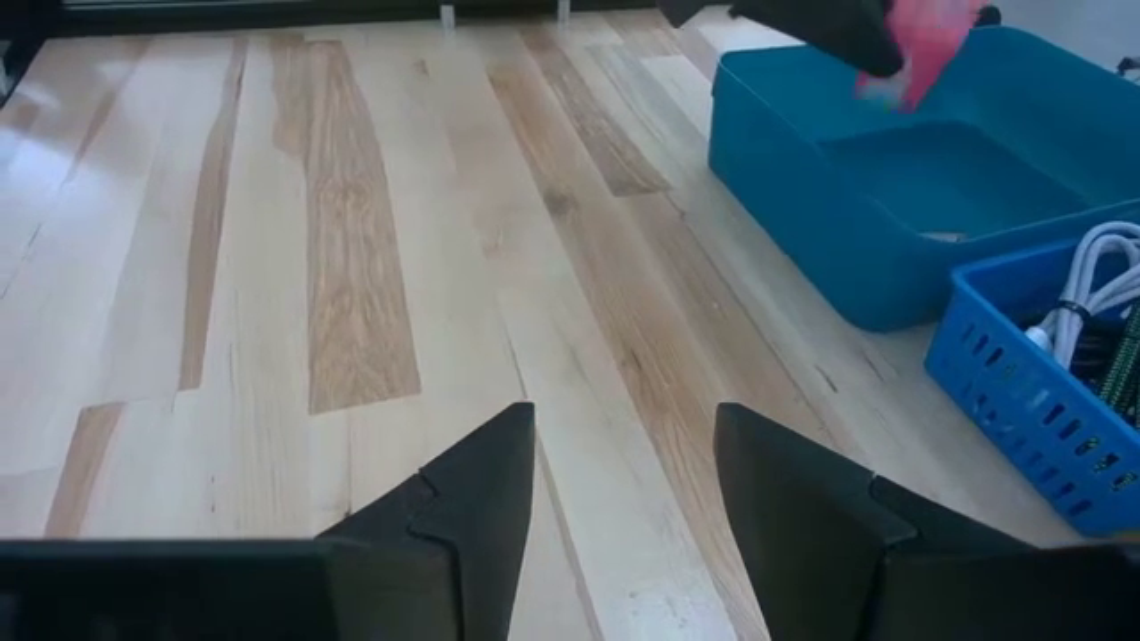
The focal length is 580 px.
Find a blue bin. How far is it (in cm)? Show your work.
Position in the image: (1062, 437)
Opposite edges: (985, 261), (1075, 528)
Span in the image = √((1075 - 985)² + (528 - 261)²) = 282 px
Physical span ≈ 11.0 cm
Depth = focal length · physical span / span in the image = 580 · 11.0 / 282 = 22.6 cm
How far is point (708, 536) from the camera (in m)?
0.22
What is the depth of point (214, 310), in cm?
27.5
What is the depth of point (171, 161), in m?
0.35
